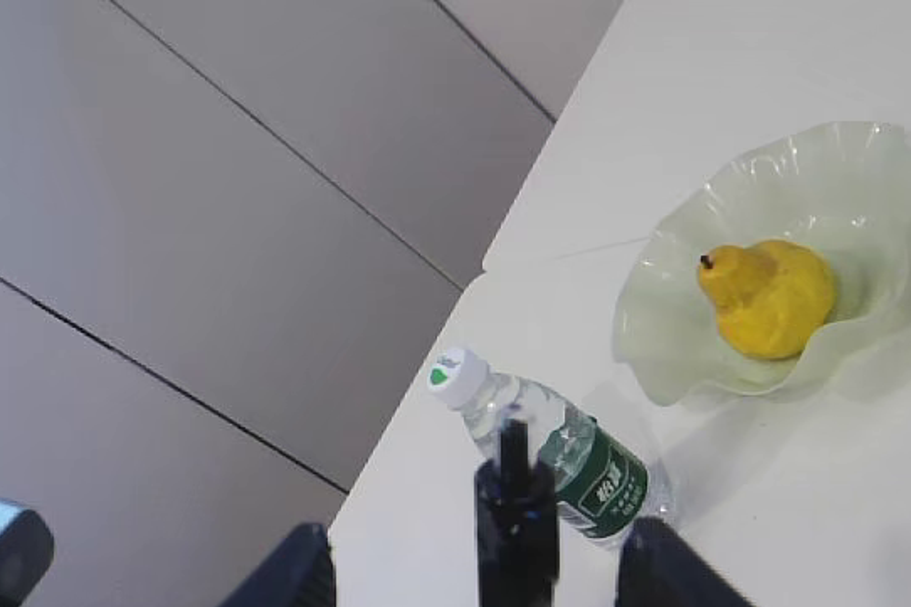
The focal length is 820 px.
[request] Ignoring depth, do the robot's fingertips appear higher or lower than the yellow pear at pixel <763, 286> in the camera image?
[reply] lower
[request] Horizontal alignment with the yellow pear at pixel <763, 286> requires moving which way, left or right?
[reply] right
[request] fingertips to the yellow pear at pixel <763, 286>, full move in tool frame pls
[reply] right: 7.2 inches, down: 3.3 inches, forward: 14.4 inches
